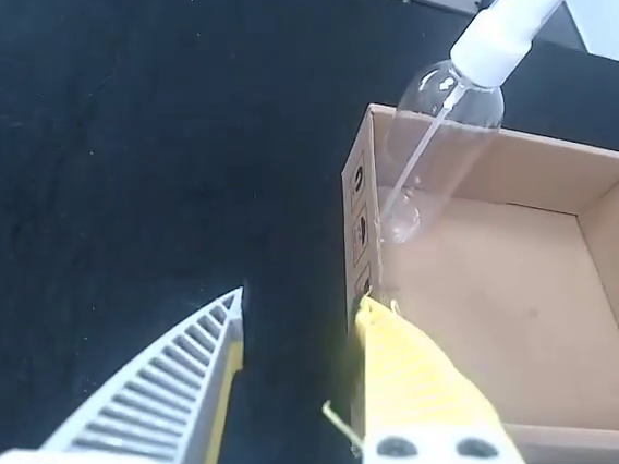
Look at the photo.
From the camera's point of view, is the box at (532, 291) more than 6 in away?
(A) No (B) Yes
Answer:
B
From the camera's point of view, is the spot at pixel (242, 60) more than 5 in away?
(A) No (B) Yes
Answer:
B
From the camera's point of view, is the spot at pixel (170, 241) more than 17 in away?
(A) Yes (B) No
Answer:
B
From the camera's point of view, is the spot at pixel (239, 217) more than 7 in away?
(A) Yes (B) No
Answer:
A
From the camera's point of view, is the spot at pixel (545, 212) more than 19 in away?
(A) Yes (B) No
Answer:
B
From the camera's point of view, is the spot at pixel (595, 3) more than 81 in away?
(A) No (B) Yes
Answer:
A
